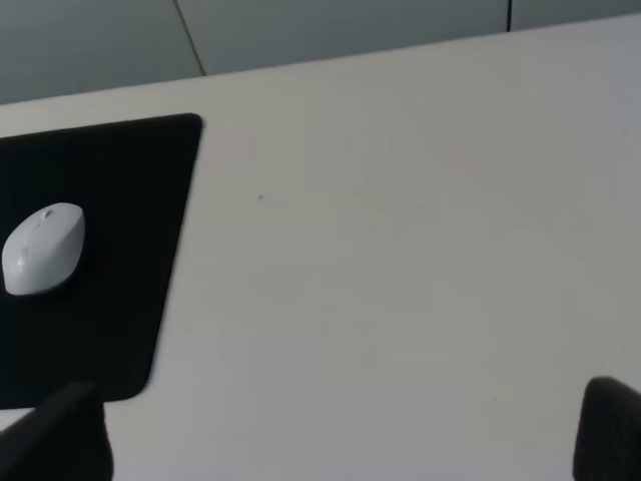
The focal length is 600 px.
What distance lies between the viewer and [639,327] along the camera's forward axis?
409 mm

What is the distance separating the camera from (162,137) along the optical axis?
0.615 metres

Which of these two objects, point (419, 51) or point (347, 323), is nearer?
point (347, 323)

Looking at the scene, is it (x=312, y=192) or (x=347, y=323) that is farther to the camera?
(x=312, y=192)

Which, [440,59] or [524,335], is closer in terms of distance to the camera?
[524,335]

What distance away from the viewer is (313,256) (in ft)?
1.613

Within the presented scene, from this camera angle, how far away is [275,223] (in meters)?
0.520

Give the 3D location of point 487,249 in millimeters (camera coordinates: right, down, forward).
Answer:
(131, 3, 467)

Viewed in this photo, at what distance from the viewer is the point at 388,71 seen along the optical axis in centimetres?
61.8

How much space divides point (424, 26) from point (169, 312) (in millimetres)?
460

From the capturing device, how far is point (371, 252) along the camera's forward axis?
1.589 feet

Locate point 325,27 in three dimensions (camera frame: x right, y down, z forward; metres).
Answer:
(0.008, -0.260, 0.727)

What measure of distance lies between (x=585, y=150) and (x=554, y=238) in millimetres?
98

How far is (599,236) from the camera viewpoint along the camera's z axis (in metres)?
0.456

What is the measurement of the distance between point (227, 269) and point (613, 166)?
325 mm

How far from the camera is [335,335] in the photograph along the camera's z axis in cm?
44.5

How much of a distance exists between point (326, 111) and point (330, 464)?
34.3cm
